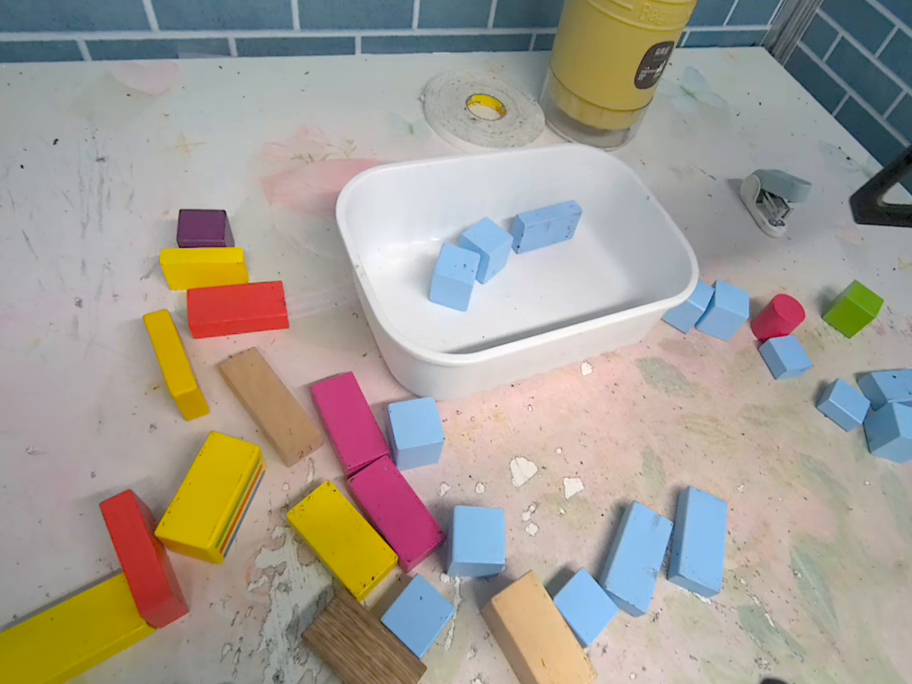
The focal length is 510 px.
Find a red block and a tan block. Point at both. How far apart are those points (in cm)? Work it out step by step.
Red block: at (126, 514), depth ≈ 25.2 cm
Tan block: at (546, 655), depth ≈ 26.1 cm
Gap across the image ≈ 21.7 cm
Depth gap = 26.1 - 25.2 = 0.9 cm
Distance = √(gap across the image² + depth gap²) = √(21.7² + 0.9²) = 21.7 cm
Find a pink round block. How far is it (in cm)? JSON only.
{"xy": [781, 316], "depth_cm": 42.0}
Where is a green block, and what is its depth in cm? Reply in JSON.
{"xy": [853, 313], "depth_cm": 46.2}
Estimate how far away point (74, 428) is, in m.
0.293
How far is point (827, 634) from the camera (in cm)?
33.1
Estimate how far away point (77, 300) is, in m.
0.331
